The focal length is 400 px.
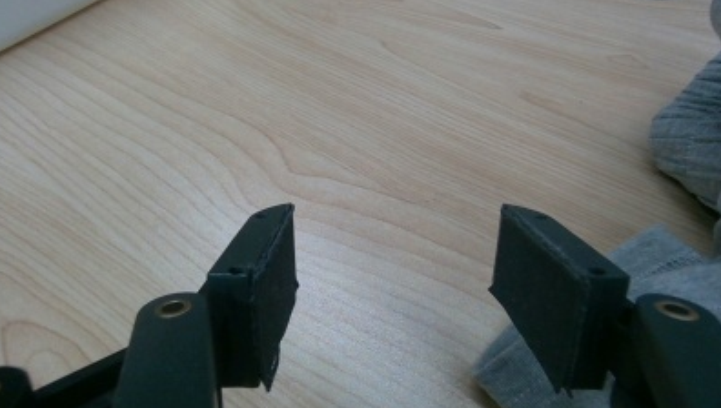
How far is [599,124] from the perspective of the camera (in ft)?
0.640

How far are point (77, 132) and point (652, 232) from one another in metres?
0.272

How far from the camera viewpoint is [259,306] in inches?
2.77

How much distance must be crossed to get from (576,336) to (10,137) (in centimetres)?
27.9

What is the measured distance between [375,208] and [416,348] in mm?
62

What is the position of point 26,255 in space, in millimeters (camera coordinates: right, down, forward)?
(-145, 23, 170)

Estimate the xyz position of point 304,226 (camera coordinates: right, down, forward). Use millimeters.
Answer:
(-24, 10, 170)

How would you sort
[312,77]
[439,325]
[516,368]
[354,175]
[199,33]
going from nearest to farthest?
[516,368], [439,325], [354,175], [312,77], [199,33]

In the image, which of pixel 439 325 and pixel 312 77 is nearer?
pixel 439 325

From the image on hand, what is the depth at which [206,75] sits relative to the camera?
0.237 metres

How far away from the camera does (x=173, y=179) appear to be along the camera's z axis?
0.191m

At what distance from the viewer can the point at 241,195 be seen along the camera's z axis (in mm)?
183

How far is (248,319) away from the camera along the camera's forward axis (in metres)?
0.069

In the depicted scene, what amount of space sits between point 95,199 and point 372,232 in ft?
0.436

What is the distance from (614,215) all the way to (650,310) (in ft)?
0.390

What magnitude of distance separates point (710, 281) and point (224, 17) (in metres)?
0.294

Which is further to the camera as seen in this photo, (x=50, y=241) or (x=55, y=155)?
(x=55, y=155)

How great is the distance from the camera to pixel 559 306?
0.074m

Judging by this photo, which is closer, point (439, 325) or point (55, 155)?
point (439, 325)

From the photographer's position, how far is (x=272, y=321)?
78mm

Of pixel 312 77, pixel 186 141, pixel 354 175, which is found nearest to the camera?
pixel 354 175

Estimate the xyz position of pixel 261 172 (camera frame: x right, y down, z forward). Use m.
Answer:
(-0.048, -0.015, 0.190)

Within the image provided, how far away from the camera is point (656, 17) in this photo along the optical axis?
0.245 m
